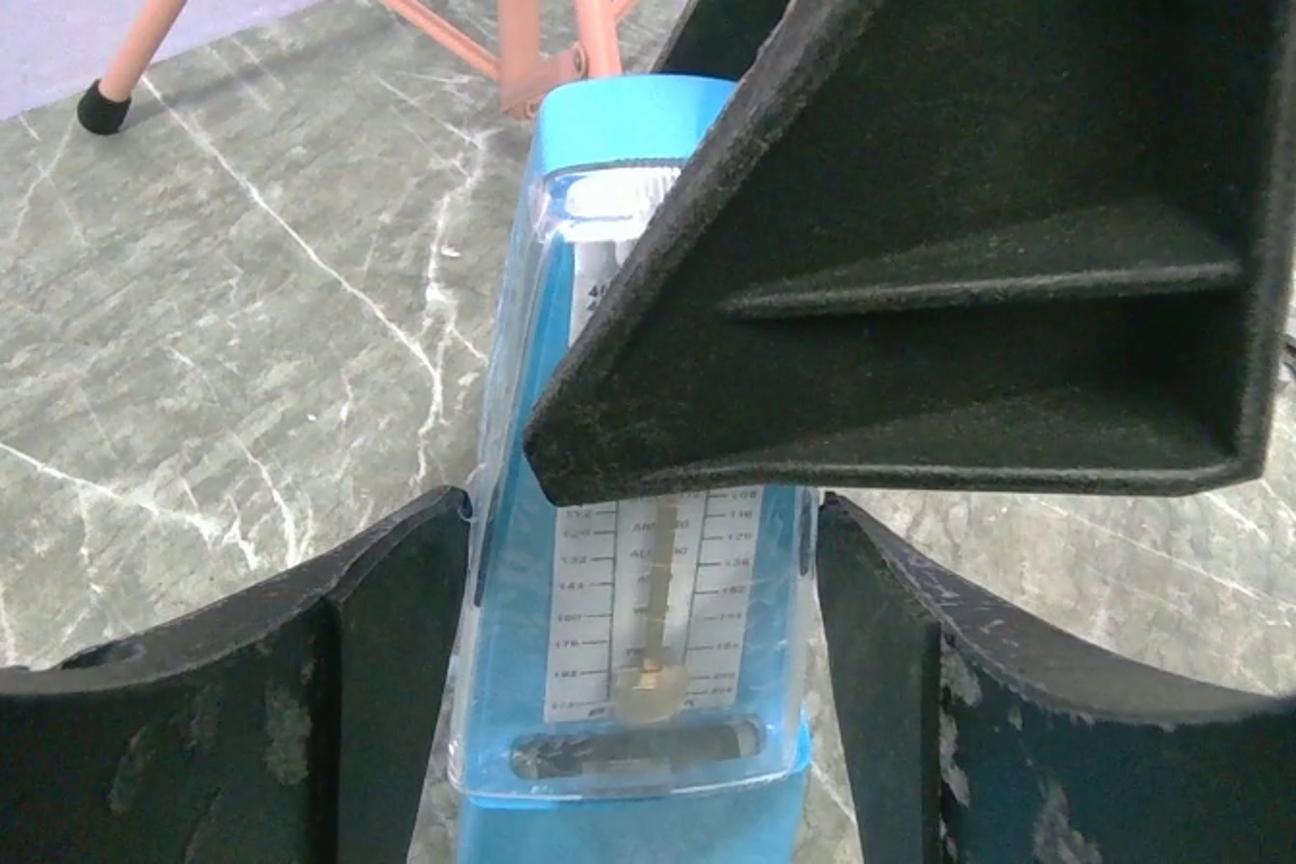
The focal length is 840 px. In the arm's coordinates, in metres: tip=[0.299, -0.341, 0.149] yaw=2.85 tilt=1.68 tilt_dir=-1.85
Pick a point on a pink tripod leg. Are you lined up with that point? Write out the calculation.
Pink tripod leg: at (103, 107)
Going straight down, the gripper lands at: (612, 790)
Error right in the picture ≈ -0.283 m
Error up in the picture ≈ 0.311 m
Picture right, in the arm's axes = (cos(yaw), sin(yaw)) = (cos(2.85), sin(2.85)) = (-0.958, 0.287)
Picture up, in the arm's axes = (-sin(yaw), cos(yaw)) = (-0.287, -0.958)
Move = error right · picture right + error up · picture up = -0.283 · (-0.958, 0.287) + 0.311 · (-0.287, -0.958) = (0.182, -0.379) m
Goal = tip + move = (0.299, -0.341) + (0.182, -0.379) = (0.481, -0.720) m
Length of the move = √(0.182² + (-0.379)²) = 0.420 m
Lined up (within 0.02 m)? 0.420 ≥ 0.02, so no
